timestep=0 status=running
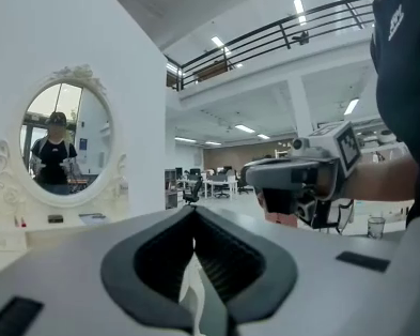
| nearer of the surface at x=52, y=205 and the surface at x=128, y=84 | surface at x=52, y=205 |
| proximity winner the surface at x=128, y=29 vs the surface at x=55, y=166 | surface at x=55, y=166 |
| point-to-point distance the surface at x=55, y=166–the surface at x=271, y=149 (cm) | 533.0 |
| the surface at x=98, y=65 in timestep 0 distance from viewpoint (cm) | 65.5 |
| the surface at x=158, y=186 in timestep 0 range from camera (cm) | 107.9 |
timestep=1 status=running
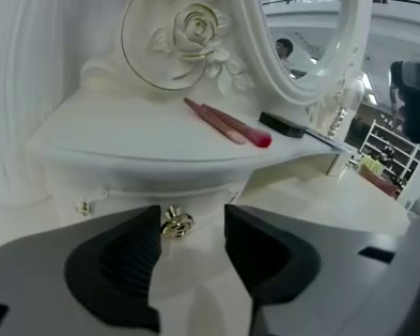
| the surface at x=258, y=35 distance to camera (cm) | 17.9 |
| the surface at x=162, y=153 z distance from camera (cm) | 9.3 |
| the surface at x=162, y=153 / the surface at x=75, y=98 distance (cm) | 11.6 |
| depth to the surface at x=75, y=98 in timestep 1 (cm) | 11.4 |
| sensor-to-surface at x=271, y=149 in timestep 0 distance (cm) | 513.3 |
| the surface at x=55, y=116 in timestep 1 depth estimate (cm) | 8.2 |
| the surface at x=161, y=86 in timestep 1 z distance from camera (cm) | 16.9 |
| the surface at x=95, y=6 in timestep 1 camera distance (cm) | 8.5 |
